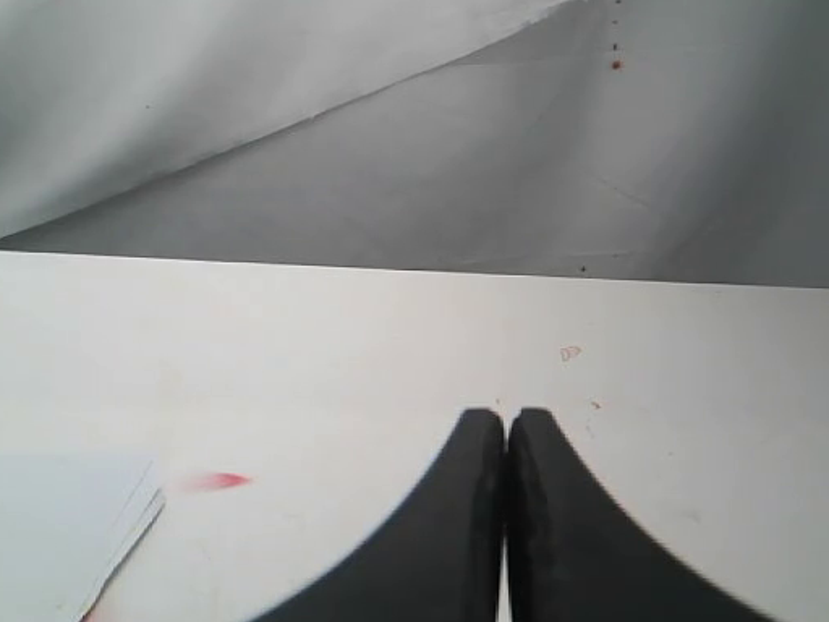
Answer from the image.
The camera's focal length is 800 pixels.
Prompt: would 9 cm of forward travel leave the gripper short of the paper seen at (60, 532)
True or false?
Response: True

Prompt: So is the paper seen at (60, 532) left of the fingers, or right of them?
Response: Left

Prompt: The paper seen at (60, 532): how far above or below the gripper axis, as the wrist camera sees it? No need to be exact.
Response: Down 17 cm

